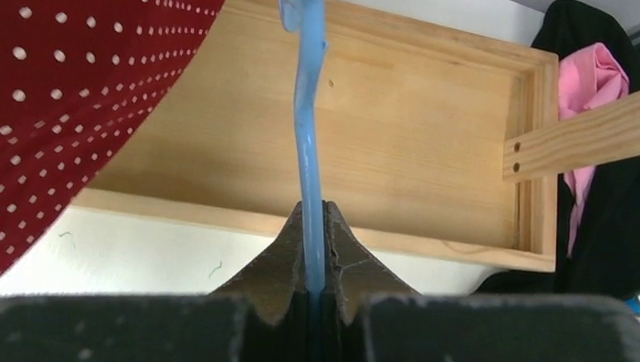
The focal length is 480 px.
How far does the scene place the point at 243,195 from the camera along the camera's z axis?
0.460m

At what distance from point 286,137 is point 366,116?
0.295 ft

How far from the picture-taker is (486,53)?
0.506 metres

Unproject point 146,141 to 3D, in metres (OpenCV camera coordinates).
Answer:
(-0.164, -0.037, 0.447)

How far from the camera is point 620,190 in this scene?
1.583 feet

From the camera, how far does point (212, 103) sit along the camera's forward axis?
0.466 metres

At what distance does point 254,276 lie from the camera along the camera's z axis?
0.289ft

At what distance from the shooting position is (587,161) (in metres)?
0.420

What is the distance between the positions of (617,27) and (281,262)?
1.897 feet

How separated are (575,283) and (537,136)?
156 mm

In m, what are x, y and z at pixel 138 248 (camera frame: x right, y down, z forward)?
(-0.165, 0.061, 0.437)

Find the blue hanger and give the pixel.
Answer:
(306, 88)

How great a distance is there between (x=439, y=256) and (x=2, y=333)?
445 mm

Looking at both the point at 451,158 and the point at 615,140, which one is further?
the point at 451,158

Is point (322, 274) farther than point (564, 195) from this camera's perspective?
No

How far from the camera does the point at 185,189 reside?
449 millimetres

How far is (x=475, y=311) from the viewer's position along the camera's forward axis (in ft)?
0.112

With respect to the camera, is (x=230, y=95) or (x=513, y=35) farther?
(x=513, y=35)
